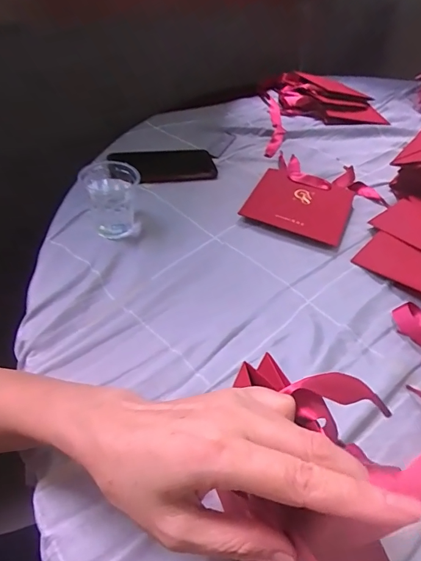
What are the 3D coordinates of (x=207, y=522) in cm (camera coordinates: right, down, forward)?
(-0.1, 11.0, 18.9)

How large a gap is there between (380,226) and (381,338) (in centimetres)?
19.1

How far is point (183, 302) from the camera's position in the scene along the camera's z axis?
0.459 metres

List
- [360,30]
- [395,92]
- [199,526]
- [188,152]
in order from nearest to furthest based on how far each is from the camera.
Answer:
1. [199,526]
2. [188,152]
3. [395,92]
4. [360,30]

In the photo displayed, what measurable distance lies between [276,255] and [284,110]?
457 mm

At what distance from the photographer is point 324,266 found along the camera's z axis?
531 millimetres

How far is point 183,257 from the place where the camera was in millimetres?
515

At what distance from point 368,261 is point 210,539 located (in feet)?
1.407

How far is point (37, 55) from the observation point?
740 millimetres

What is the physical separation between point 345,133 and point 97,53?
1.565ft

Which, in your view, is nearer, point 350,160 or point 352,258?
point 352,258

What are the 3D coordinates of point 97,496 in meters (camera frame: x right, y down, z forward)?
(-0.086, 0.165, 0.316)

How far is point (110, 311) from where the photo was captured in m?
0.443

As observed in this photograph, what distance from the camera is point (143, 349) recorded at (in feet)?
1.374

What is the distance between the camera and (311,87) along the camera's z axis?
0.870 meters

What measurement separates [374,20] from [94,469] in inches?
53.79

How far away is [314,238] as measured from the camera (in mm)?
560

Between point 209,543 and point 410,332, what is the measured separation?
1.178 ft

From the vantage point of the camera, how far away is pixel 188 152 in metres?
0.695

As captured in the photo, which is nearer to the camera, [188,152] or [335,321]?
[335,321]

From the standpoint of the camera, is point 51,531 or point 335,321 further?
point 335,321

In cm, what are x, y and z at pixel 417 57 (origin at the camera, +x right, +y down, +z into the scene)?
(70.7, -76.3, 141.4)

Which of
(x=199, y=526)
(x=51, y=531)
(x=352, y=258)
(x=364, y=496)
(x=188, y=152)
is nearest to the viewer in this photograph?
(x=364, y=496)
